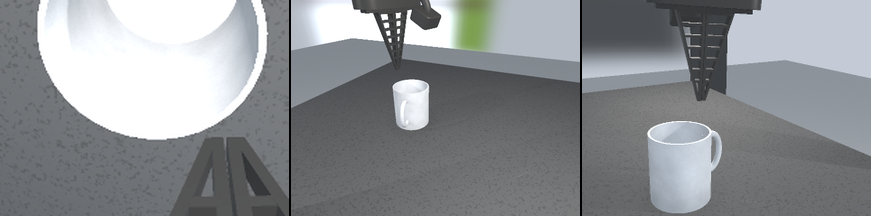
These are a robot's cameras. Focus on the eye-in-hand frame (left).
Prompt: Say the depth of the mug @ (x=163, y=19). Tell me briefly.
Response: That's 25.8 cm.

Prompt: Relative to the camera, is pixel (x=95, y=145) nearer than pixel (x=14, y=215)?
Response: yes

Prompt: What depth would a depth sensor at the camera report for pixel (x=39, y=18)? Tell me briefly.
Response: Roughly 16.0 cm.

